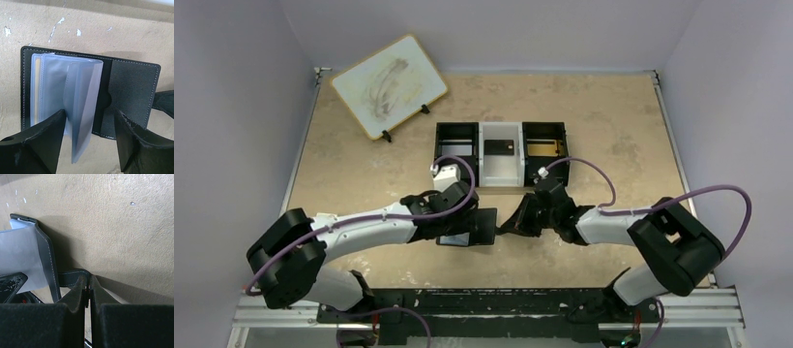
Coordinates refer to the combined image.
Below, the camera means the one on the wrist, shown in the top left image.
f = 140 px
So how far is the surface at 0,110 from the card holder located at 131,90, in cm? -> Approximately 15.0 centimeters.
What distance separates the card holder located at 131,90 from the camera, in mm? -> Approximately 158 millimeters.
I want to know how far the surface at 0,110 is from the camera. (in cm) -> Approximately 16.5 centimeters.
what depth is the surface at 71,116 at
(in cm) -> Approximately 14.4 centimeters.
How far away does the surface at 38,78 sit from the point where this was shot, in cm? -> Approximately 15.0 centimeters.
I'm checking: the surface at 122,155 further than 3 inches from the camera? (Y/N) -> Y.
